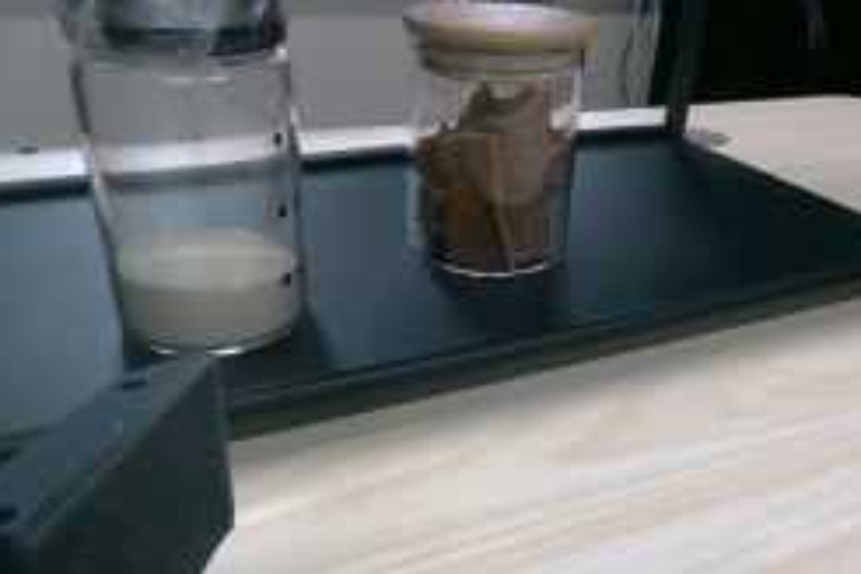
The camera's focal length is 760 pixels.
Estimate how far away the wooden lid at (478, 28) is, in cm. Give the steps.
Actual size ≈ 6.3 cm
Endpoints: (407, 28), (593, 28)
Apparent size = 593 - 407 = 186 px
Distance from the camera = focal length × actual size / apparent size = 760 × 6.3 / 186 = 25.7 cm
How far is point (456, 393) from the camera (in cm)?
23.5
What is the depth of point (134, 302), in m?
0.220
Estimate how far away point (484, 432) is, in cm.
21.9
